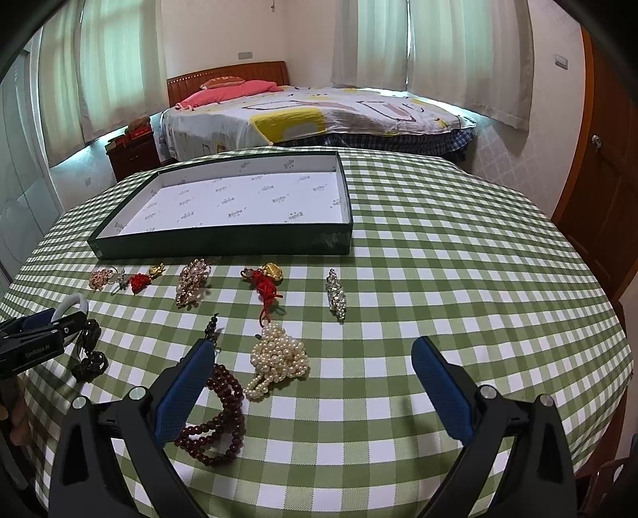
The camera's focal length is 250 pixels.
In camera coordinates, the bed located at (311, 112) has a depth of 22.4 in.
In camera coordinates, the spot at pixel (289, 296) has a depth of 7.7 in.
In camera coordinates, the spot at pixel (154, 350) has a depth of 6.2 in.
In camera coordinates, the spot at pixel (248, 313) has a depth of 7.2 in.
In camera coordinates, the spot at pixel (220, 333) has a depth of 6.7 in.
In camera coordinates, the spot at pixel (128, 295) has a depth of 7.8 in.
